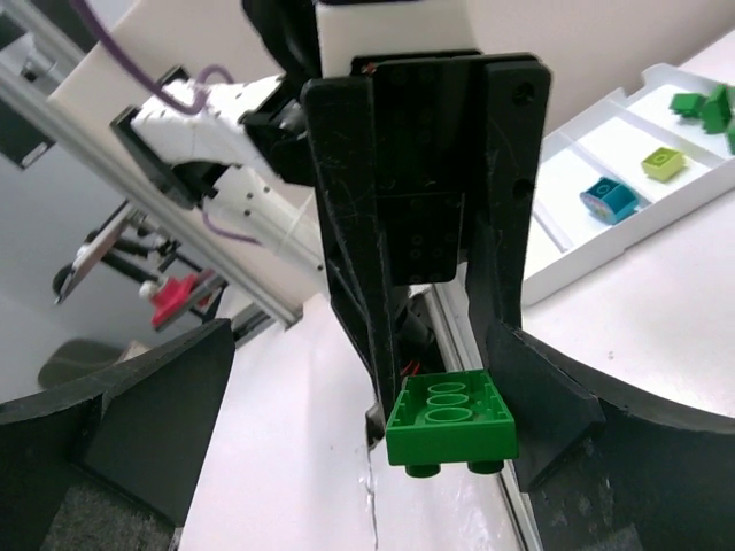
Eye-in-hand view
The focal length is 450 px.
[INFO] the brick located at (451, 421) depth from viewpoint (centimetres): 11
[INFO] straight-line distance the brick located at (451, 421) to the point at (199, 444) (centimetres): 7
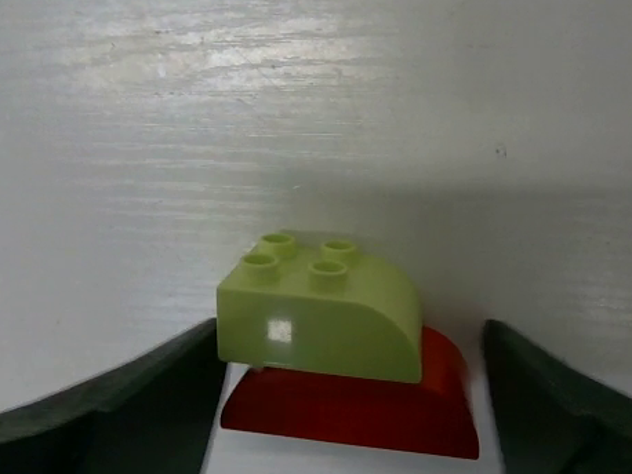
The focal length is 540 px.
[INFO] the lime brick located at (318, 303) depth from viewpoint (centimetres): 12
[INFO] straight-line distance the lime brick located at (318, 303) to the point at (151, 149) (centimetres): 7
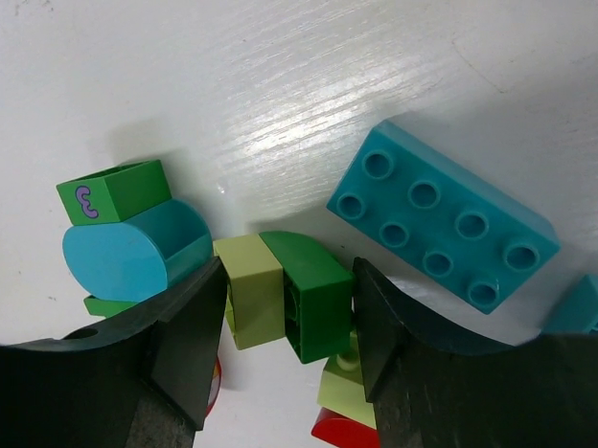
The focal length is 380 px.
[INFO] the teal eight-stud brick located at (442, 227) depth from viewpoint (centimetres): 11
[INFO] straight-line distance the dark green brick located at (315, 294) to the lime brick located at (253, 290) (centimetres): 2
